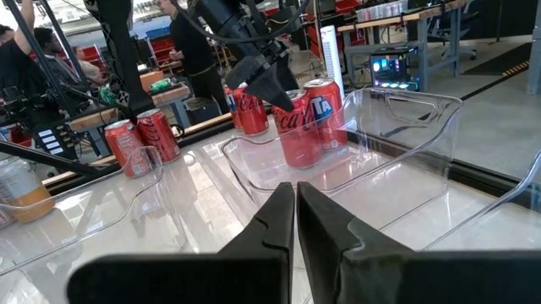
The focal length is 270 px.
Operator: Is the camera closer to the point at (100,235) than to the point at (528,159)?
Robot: Yes
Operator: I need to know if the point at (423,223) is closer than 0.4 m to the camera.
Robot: Yes
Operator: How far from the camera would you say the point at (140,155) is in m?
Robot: 0.612
